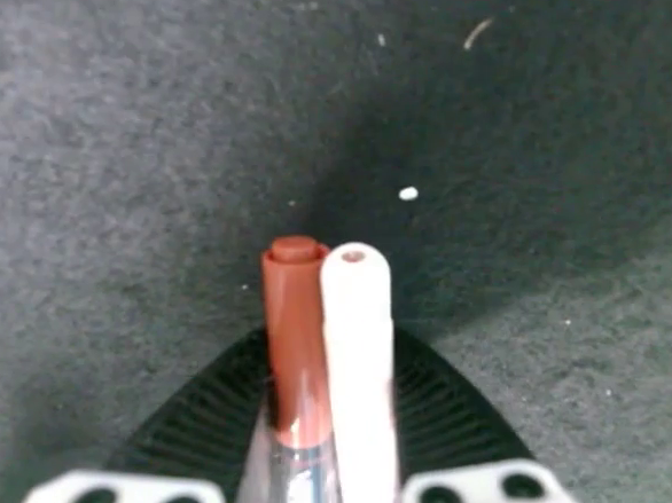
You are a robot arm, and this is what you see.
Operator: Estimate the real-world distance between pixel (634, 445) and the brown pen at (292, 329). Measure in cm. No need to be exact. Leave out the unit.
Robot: 11
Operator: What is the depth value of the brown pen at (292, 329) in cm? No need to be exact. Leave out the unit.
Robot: 11
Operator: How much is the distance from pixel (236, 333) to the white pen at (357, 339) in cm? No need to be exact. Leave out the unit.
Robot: 4
